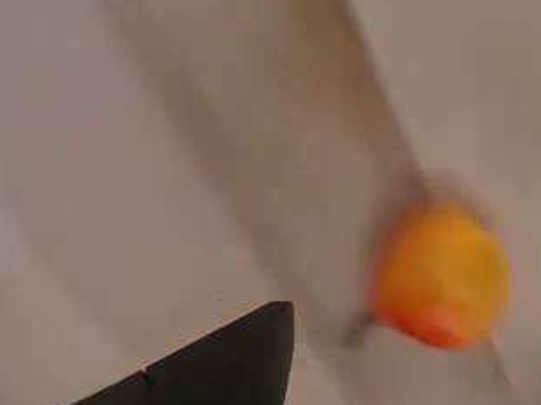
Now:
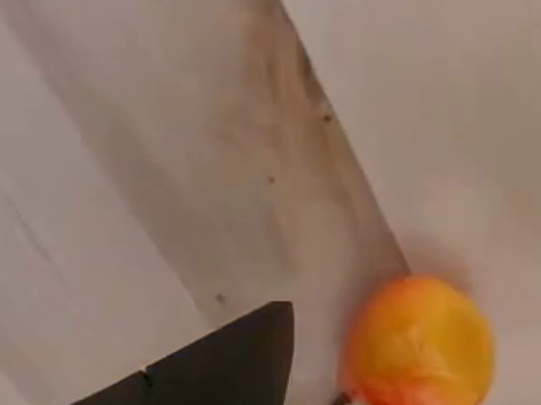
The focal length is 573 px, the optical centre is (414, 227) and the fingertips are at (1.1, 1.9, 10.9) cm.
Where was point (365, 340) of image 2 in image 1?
[390, 270]
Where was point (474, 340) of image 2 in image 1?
[491, 267]
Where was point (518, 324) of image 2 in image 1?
[532, 253]
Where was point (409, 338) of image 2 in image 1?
[431, 272]
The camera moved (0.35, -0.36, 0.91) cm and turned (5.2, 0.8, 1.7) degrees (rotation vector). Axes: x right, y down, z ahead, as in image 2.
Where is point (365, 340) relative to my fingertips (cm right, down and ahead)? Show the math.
Match in image 1: (390, 270)
Lens distortion: small
Without the rotation = (390, 270) rotated by (-5.2, -0.8, -1.7) degrees = (384, 324)
Shift in x = 384 - 365 = 19 px
Pixels from centre = 384 - 414 = -30 px
Depth = (focal length * move right - pixels from centre * move ahead) / shift = (573 * 0.35 - (-30) * 0.91) / 19 = (200.55 - (-27.3)) / 19 = 227.85 / 19 = 12.0 cm
Right of the camera = (x - centre x) * depth / focal length = (365 - 414) * 12.0 / 573 = -1.0 cm
Down from the camera = (y - centre y) * depth / focal length = (340 - 227) * 12.0 / 573 = 2.4 cm
From the fingertips = (right, down, depth) - fingertips = (-1.0, 2.4, 12.0) - (1.1, 1.9, 10.9) = (-2.1, 0.5, 1.1) cm
Would the fingertips close on that exact spot? maybe
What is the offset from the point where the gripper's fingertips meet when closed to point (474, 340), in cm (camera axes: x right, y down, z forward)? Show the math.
Match in image 1: (491, 267)
Lens distortion: small
Without the rotation = (491, 267) rotated by (-5.2, -0.8, -1.7) degrees = (486, 317)
Shift in y = 317 - 340 = -23 px
Pixels from centre = 317 - 227 = 90 px
Depth = (focal length * move down - pixels from centre * move ahead) / shift = (573 * (-0.36) - 90 * 0.91) / (-23) = (-206.28 - 81.9) / (-23) = -288.18 / (-23) = 12.5 cm
Right of the camera = (x - centre x) * depth / focal length = (474 - 414) * 12.5 / 573 = 1.3 cm
Down from the camera = (y - centre y) * depth / focal length = (340 - 227) * 12.5 / 573 = 2.5 cm
From the fingertips = (right, down, depth) - fingertips = (1.3, 2.5, 12.5) - (1.1, 1.9, 10.9) = (0.2, 0.6, 1.6) cm
Would the fingertips close on that exact spot? maybe
